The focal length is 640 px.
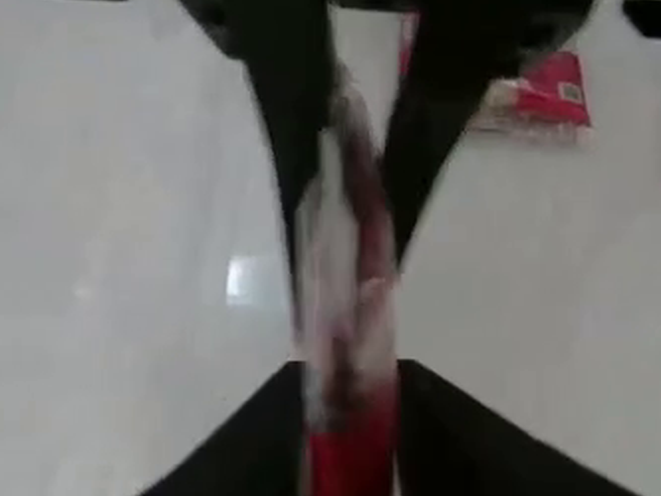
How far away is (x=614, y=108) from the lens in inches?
14.69

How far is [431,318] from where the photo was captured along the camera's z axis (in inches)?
11.49

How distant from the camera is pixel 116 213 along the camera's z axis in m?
0.314

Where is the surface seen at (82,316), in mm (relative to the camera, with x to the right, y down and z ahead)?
(-112, 31, 282)

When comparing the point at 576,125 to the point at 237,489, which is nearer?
the point at 237,489

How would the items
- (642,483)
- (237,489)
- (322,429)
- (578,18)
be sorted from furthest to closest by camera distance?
(642,483), (578,18), (322,429), (237,489)

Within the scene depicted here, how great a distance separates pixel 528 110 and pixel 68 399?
26.7cm

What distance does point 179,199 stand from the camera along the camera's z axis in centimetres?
32.1

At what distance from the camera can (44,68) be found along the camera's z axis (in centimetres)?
36.7

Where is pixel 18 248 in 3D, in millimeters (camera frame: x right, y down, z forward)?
(-149, 0, 300)

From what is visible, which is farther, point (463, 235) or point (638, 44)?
point (638, 44)

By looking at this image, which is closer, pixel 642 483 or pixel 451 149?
pixel 451 149

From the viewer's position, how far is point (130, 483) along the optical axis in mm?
243

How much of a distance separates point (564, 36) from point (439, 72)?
25mm

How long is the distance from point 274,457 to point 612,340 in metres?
0.259

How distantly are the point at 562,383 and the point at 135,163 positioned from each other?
0.231 metres

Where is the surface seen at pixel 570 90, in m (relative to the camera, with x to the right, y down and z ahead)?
(0.128, -0.084, 0.358)

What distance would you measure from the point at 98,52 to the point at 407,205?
0.307 meters

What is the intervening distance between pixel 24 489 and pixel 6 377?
4.9cm

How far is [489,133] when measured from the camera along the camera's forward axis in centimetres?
35.6

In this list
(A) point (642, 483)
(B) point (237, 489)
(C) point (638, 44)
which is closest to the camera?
(B) point (237, 489)

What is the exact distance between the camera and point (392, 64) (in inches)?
14.88

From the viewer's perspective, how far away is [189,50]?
0.382 meters
